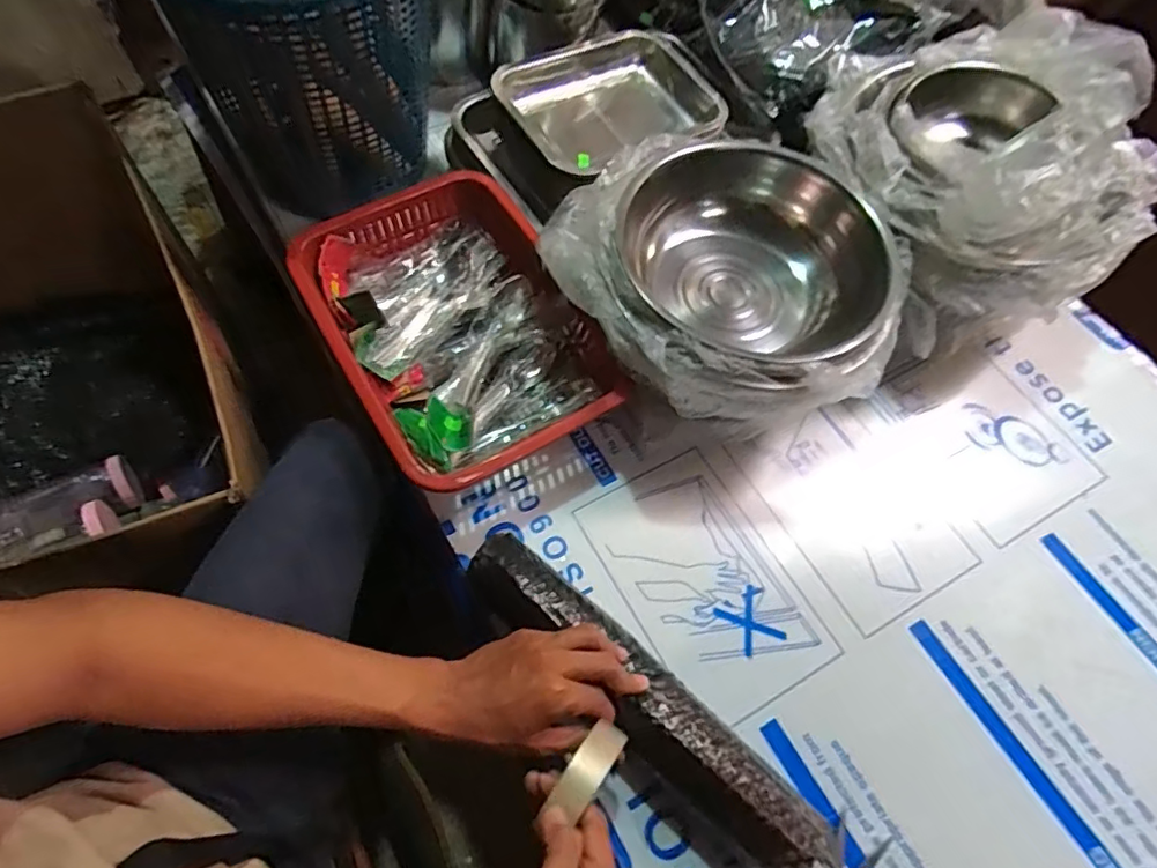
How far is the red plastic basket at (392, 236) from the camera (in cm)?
70.3
